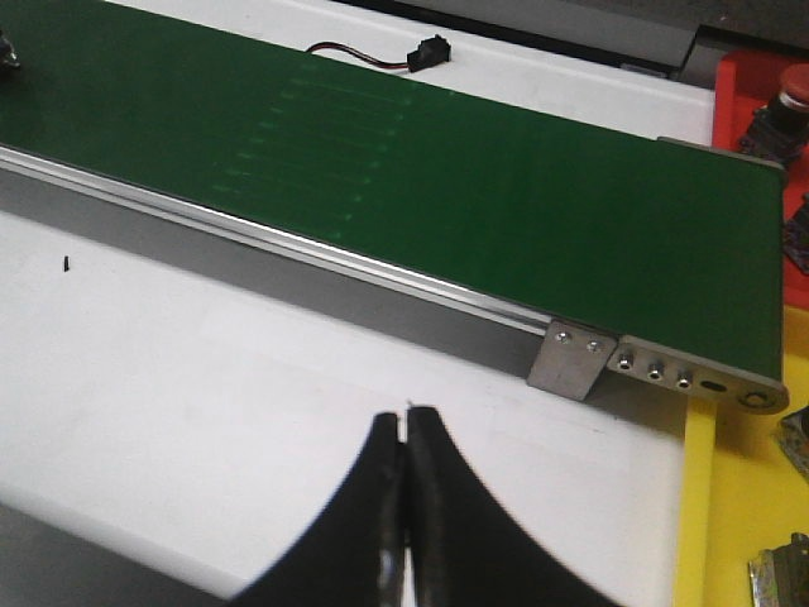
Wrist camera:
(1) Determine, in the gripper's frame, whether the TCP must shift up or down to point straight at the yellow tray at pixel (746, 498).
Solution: down
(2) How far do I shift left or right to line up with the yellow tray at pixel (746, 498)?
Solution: right by 17.7 centimetres
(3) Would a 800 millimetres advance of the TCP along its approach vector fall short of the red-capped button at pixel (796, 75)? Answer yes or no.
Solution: no
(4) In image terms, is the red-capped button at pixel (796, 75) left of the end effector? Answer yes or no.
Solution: no
